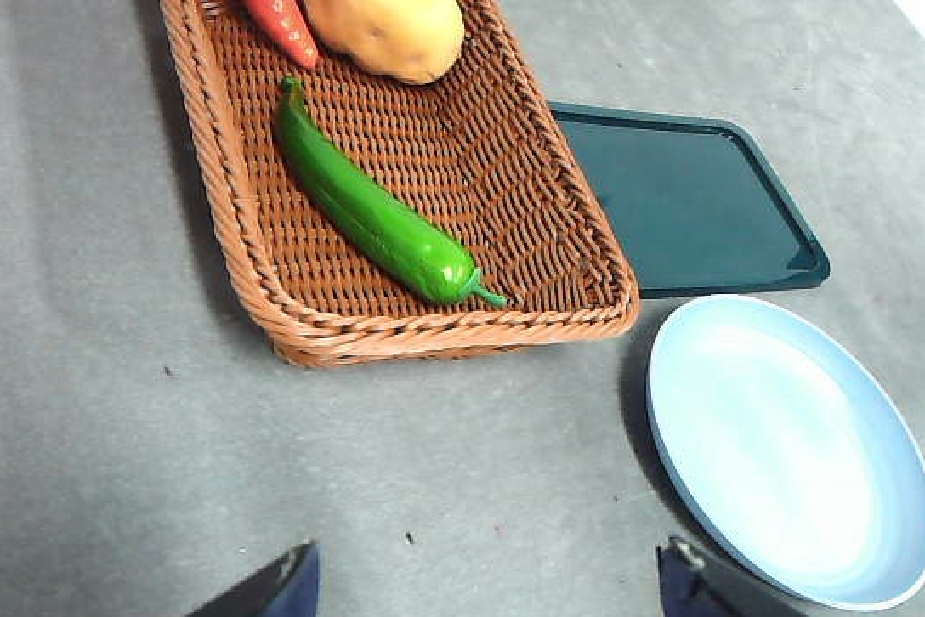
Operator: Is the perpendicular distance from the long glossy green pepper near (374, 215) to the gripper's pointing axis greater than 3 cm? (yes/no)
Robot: yes
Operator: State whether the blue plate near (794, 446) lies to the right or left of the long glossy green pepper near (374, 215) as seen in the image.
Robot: right
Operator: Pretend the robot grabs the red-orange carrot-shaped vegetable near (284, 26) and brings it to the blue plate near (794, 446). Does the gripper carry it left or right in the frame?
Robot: right
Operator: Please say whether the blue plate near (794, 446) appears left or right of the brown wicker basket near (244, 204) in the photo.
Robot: right
